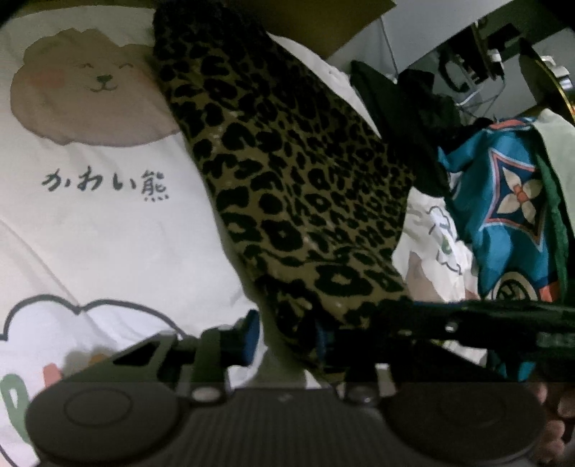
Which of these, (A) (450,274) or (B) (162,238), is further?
(A) (450,274)

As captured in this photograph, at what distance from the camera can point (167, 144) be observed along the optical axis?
17.8cm

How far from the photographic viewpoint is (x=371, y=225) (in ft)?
0.86

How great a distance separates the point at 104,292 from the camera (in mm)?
131

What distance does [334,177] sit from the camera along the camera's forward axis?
0.25m

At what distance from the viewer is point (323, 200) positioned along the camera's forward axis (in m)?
0.23

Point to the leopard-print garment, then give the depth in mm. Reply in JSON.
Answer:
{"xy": [288, 172], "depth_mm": 207}

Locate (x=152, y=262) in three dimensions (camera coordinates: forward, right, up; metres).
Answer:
(0.154, -0.083, -0.004)

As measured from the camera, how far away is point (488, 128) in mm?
396

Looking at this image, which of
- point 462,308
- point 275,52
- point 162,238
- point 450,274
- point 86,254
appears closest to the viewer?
point 462,308

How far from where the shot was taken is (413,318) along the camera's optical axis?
0.371 feet

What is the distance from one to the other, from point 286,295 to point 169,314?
74mm

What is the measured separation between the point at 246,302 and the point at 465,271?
48.1 cm

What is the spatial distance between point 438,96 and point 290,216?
27.16 inches

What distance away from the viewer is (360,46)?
414 mm

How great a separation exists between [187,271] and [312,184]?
128 mm

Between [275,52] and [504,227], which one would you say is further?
[504,227]

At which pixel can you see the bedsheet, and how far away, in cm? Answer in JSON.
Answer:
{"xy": [108, 223], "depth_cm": 14.2}

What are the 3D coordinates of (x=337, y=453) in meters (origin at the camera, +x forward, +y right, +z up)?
(0.043, 0.011, -0.040)
